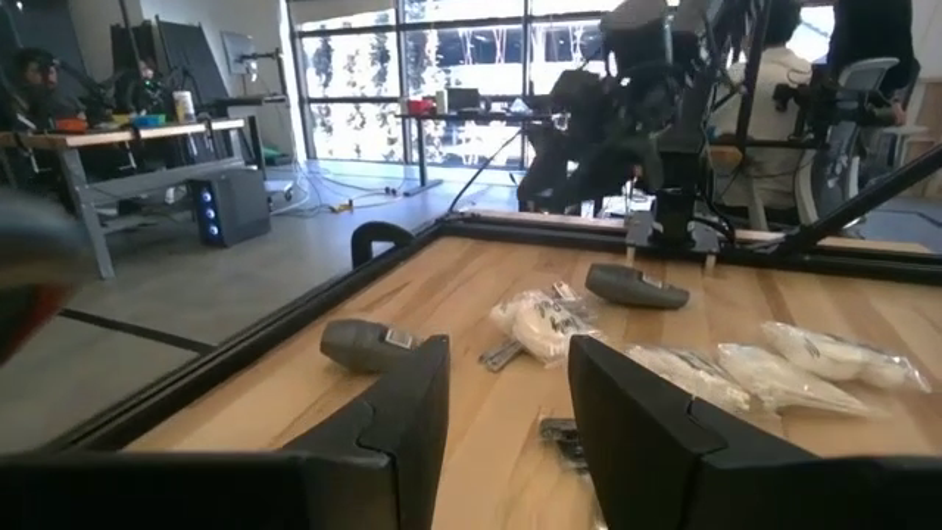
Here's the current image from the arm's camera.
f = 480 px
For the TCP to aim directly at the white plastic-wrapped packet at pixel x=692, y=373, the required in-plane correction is 15.6cm to the right and 14.3cm down.
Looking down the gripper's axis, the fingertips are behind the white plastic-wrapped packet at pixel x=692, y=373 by 21.8cm.
